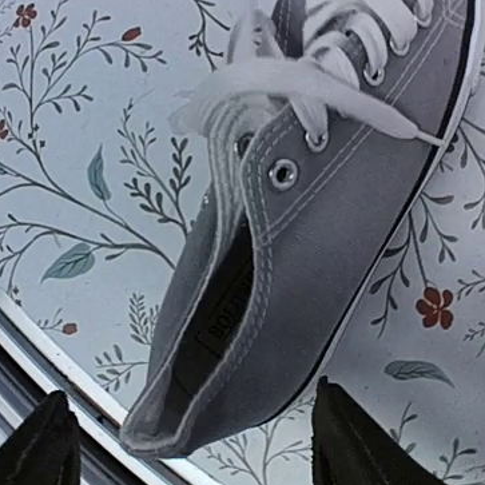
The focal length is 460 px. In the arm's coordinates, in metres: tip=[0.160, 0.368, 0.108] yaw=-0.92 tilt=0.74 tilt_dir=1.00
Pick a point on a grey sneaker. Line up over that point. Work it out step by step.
Grey sneaker: at (328, 127)
Where the gripper would land: (225, 385)
Offset right in the picture ≈ 0.033 m
Offset up in the picture ≈ 0.070 m
Picture right, in the arm's axes = (cos(yaw), sin(yaw)) = (cos(-0.92), sin(-0.92)) = (0.606, -0.796)
Picture up, in the arm's axes = (-sin(yaw), cos(yaw)) = (0.796, 0.606)
Move = offset right · picture right + offset up · picture up = 0.033 · (0.606, -0.796) + 0.070 · (0.796, 0.606) = (0.076, 0.016) m
Goal = tip + move = (0.160, 0.368) + (0.076, 0.016) = (0.236, 0.384) m
Length of the move = √(0.076² + 0.016²) = 0.078 m
Lined up before moving (within 0.02 m)? 0.078 ≥ 0.02, so no
